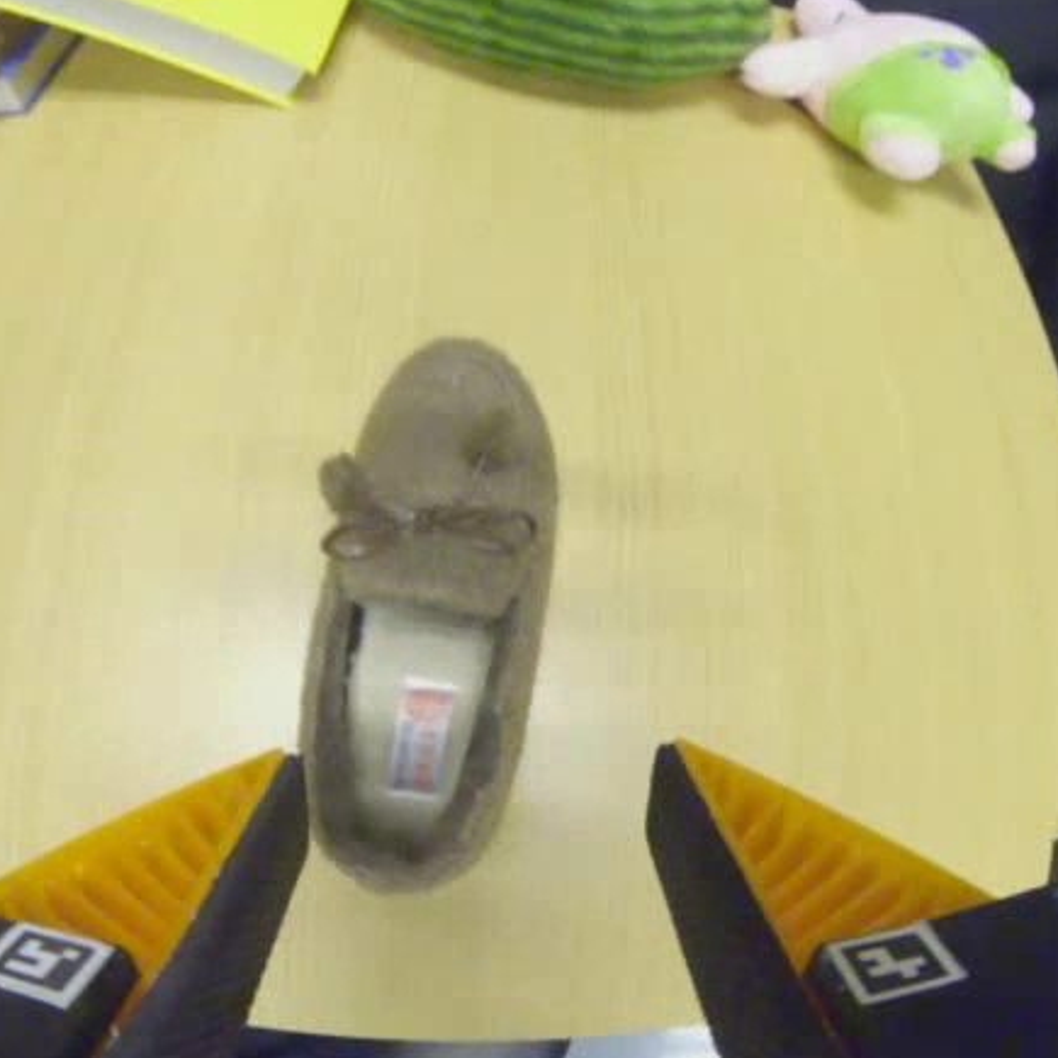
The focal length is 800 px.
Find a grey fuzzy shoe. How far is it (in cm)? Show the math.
Pixel: (446, 485)
Opposite edges: (319, 606), (542, 624)
Size in pixels = sqrt((542 - 319)^2 + (624 - 606)^2) = 224 px
Actual size ≈ 7.1 cm
Distance from the camera = focal length * actual size / size in pixels = 800 * 7.1 / 224 = 25.4 cm
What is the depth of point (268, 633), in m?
0.31
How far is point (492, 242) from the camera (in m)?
0.40
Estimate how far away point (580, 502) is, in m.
0.34
